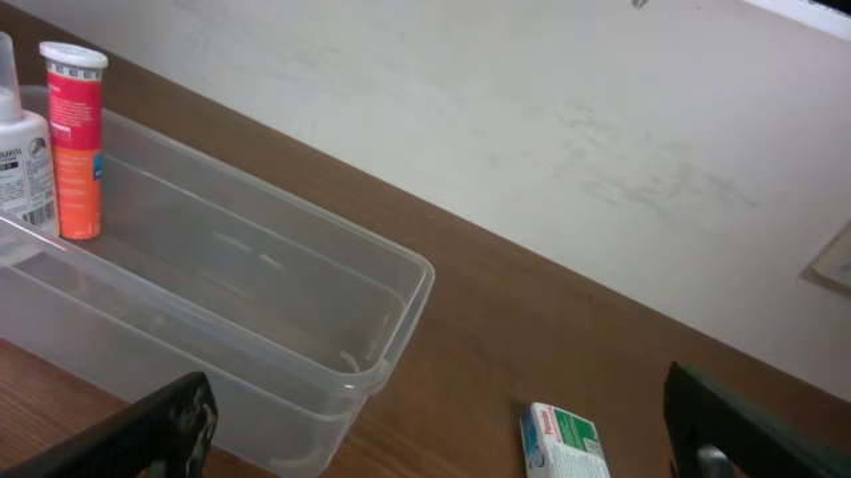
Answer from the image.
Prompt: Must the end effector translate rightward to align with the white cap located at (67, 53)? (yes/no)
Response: no

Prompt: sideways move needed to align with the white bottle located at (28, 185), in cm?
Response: left by 25.3 centimetres

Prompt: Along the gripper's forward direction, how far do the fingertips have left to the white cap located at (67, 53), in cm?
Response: 22.0 centimetres

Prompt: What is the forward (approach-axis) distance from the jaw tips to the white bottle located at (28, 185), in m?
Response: 0.189 metres

